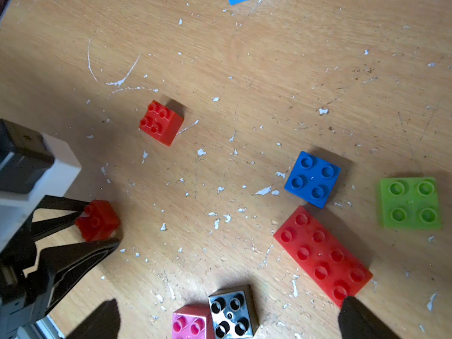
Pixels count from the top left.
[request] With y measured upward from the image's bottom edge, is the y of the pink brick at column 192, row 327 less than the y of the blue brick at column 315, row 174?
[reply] Yes.
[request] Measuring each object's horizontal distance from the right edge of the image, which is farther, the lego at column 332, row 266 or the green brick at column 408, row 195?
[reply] The lego.
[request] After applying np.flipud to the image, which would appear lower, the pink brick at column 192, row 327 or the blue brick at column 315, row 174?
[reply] The blue brick.
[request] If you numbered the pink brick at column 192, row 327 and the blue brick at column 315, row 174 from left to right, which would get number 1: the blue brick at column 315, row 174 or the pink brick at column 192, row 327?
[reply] The pink brick.
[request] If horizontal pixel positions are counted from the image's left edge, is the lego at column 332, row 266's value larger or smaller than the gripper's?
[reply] Larger.
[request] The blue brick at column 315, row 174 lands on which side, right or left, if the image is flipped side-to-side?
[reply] Left.
